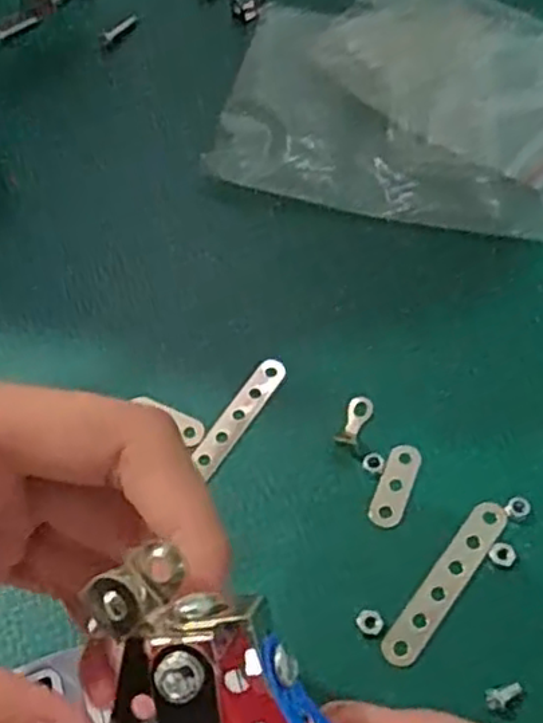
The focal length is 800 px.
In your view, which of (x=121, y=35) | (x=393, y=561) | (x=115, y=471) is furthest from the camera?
(x=121, y=35)

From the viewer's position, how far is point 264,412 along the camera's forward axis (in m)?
0.272

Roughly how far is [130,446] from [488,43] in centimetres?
27.9

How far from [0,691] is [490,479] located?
170 millimetres

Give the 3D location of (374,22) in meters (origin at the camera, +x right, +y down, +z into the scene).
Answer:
(0.044, -0.146, 0.356)

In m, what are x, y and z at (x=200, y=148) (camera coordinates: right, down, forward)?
(-0.029, -0.087, 0.333)

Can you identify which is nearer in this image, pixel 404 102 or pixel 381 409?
pixel 381 409

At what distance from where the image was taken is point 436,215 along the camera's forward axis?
316mm

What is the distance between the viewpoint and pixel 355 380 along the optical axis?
27.8 centimetres

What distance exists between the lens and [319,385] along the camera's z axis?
0.277 metres

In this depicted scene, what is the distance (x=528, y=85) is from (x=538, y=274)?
0.091 m

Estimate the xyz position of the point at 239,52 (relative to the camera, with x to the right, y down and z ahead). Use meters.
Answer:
(-0.015, -0.137, 0.367)

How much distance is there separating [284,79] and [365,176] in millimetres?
62

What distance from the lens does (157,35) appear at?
1.242 feet

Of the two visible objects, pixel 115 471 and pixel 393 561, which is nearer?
pixel 115 471

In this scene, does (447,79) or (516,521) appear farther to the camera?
(447,79)

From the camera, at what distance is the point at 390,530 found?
0.809ft

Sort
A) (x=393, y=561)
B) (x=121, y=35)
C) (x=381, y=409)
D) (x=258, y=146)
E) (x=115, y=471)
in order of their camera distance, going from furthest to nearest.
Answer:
(x=121, y=35) → (x=258, y=146) → (x=381, y=409) → (x=393, y=561) → (x=115, y=471)

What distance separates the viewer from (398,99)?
33.4cm

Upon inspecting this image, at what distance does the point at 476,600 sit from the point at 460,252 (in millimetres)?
133

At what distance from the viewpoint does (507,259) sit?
0.302m

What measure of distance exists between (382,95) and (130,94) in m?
0.111

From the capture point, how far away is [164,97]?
352 millimetres
